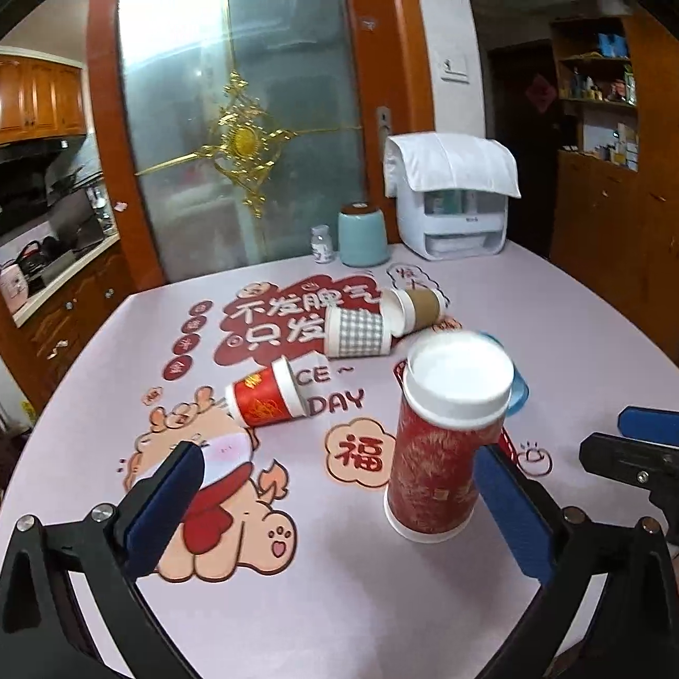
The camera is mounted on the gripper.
So which is further, the small red cup at x=267, y=400 or the pale teal container at x=363, y=235?
=> The pale teal container
Which one is deeper in the image, the grey checked cup at x=355, y=332 or the white appliance at x=457, y=220?
=> The white appliance
teleop here, will the pale teal container at x=363, y=235 fit between the pads at 30 cm open?
=> Yes
Which is at a greater distance from the camera, the brown cup at x=416, y=311 or the small bottle at x=323, y=244?
=> The small bottle
